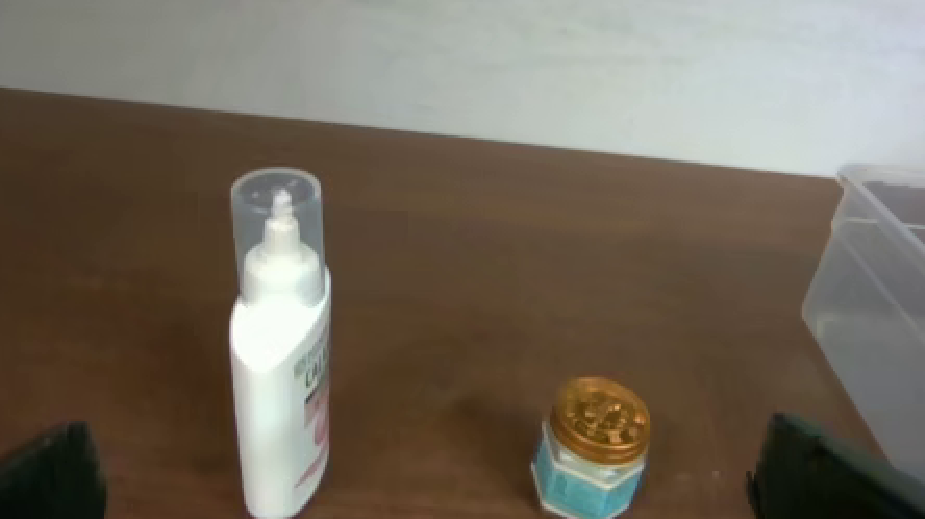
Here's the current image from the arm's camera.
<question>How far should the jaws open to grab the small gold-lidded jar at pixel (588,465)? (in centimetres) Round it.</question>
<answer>4 centimetres</answer>
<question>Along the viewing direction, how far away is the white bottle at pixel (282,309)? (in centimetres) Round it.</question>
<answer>23 centimetres</answer>
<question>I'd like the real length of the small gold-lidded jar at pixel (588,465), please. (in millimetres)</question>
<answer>60 millimetres</answer>
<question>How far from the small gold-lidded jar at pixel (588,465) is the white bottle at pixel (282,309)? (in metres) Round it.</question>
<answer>0.13 metres</answer>
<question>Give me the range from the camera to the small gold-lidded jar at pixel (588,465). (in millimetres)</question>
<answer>263 millimetres</answer>
